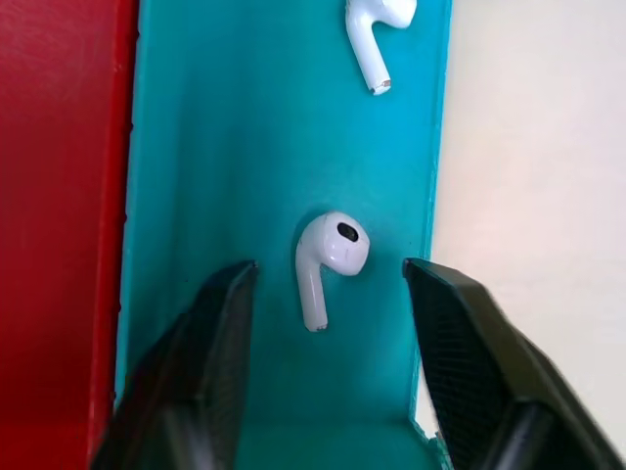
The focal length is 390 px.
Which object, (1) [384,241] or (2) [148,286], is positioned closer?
(2) [148,286]

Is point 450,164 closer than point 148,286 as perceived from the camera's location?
No

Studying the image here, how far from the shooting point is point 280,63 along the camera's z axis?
107 millimetres

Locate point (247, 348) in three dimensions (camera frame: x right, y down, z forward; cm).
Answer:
(-1.4, 2.7, 9.1)

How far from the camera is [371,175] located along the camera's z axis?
4.42 inches

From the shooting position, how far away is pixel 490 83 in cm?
11.9

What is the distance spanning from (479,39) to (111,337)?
127 millimetres

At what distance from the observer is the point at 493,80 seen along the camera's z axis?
11.9 centimetres

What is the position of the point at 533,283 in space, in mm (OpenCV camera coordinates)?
(73, 17, 127)

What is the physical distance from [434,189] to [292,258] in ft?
0.155

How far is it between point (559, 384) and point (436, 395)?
2.3cm

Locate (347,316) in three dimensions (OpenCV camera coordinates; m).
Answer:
(0.011, 0.023, 0.109)

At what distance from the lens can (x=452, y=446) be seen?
2.82 inches

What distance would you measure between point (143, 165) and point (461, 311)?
6.5 cm

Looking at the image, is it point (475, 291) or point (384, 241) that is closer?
point (475, 291)

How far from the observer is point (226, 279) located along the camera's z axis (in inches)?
3.33

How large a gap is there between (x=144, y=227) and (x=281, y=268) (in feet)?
0.138

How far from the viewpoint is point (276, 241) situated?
0.108m

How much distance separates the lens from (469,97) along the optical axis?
0.118 metres

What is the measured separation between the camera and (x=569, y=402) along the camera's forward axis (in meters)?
0.062

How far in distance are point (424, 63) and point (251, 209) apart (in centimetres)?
6.5
